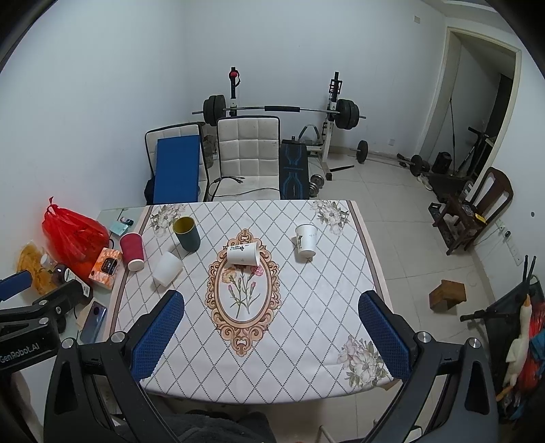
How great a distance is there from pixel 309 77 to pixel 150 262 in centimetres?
221.2

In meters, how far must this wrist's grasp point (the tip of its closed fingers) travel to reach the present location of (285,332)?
0.43

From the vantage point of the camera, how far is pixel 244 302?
0.55m

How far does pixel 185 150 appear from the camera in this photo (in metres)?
1.15

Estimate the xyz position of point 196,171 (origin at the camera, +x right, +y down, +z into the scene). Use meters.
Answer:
(-0.454, -0.349, 1.170)

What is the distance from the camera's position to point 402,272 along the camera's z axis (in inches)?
55.26

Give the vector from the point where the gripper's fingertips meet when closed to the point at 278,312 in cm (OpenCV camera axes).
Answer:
(1.9, 18.6, 40.3)

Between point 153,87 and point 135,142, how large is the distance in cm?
48.7

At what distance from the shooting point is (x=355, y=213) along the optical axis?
77.8cm

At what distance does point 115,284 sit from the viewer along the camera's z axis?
0.55 meters

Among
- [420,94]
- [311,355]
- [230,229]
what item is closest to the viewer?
[311,355]

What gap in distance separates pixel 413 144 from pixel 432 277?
2.04 metres

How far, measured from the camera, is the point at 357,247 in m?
0.68

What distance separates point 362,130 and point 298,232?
7.608 ft

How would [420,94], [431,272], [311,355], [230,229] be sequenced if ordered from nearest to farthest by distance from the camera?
[311,355]
[230,229]
[431,272]
[420,94]

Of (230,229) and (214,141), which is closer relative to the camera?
(230,229)

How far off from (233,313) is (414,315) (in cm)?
136.5

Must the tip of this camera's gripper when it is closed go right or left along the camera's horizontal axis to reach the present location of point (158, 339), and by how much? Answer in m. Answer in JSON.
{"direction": "left", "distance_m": 0.053}

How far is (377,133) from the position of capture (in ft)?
7.48

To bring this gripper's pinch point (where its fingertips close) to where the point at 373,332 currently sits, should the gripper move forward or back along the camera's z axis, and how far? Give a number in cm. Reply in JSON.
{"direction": "back", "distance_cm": 4.3}

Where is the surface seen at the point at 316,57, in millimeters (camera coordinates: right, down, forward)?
(467, -1770, 1568)

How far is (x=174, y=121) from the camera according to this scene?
1.54 meters

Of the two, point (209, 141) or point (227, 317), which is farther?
point (209, 141)

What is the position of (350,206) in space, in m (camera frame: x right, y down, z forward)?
(0.319, -0.094, 0.802)

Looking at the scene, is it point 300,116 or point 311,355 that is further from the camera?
point 300,116

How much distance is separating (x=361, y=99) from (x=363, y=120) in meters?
0.29

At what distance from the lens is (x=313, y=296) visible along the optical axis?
22.18 inches
